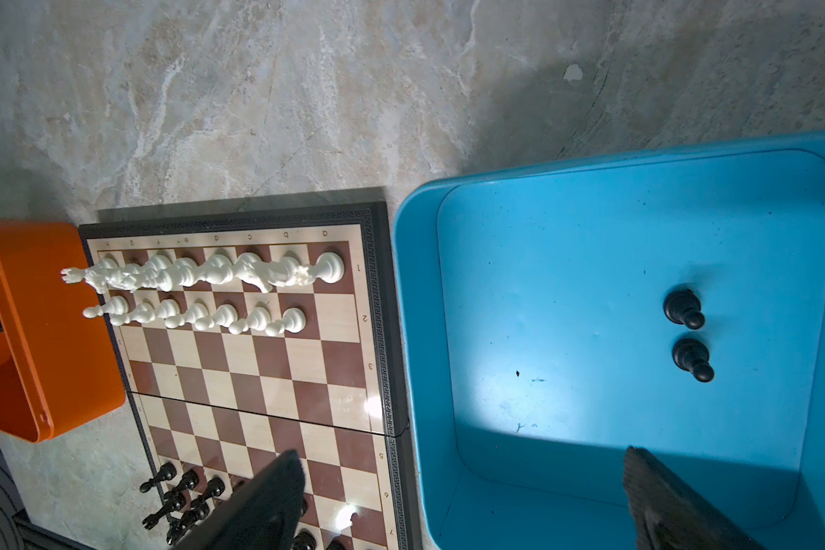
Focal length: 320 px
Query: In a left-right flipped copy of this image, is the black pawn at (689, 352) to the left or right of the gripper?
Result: Left
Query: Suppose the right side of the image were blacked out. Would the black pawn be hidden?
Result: Yes
